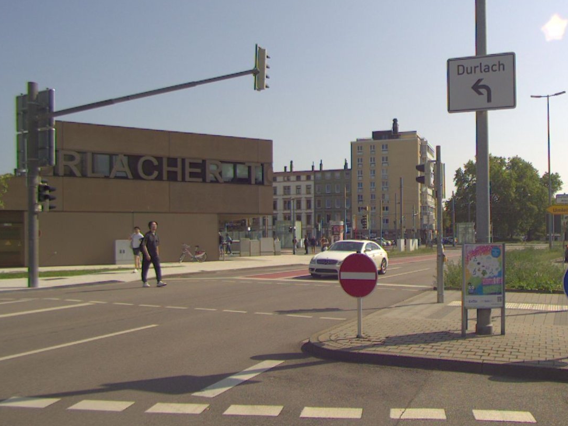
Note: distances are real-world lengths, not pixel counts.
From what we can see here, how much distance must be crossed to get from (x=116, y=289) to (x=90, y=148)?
60.7 ft

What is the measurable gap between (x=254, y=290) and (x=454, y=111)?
793 centimetres

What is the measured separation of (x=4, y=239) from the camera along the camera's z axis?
2947 cm

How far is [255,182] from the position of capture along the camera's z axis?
112ft

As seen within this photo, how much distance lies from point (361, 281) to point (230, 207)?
26.9 meters

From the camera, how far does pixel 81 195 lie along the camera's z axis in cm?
3045

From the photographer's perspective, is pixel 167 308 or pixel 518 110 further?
pixel 167 308

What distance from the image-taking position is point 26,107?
17886mm

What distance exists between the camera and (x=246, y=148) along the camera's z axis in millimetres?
33988

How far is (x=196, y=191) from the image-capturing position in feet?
108

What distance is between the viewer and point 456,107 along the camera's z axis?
23.9 feet

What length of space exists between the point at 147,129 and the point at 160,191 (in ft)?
11.5

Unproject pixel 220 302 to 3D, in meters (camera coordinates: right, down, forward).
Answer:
(-1.31, 1.84, 11.33)

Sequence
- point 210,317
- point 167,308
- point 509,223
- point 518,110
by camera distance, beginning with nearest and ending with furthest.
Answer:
point 509,223
point 518,110
point 210,317
point 167,308

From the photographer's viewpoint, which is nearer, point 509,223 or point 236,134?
point 509,223

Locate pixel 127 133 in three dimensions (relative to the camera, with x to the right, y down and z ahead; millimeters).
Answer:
(-8696, -4317, 31493)

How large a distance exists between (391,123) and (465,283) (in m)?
2.38

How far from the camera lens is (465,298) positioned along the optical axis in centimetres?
689

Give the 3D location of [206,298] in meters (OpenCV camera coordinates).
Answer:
(-1.71, 1.87, 12.18)

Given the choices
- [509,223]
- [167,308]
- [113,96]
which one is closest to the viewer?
[509,223]

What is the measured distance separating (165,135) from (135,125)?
168 centimetres

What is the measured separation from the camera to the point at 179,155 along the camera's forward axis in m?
32.9

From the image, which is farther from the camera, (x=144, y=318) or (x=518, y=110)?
(x=144, y=318)
